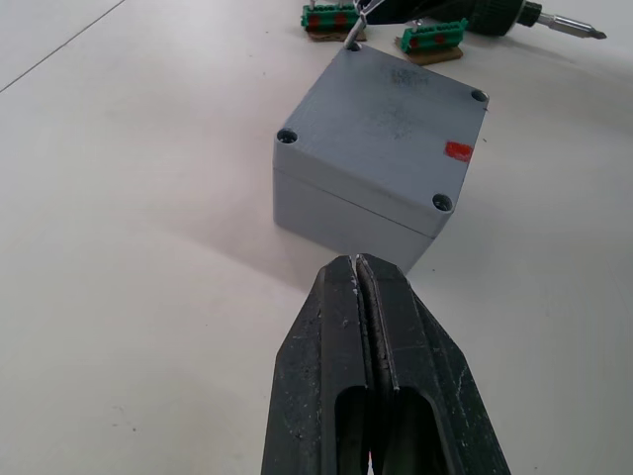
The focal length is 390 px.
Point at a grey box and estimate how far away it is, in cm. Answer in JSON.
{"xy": [374, 147], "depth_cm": 13.7}
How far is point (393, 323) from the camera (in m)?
0.066
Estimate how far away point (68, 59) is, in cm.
21.5
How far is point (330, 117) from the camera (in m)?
0.142
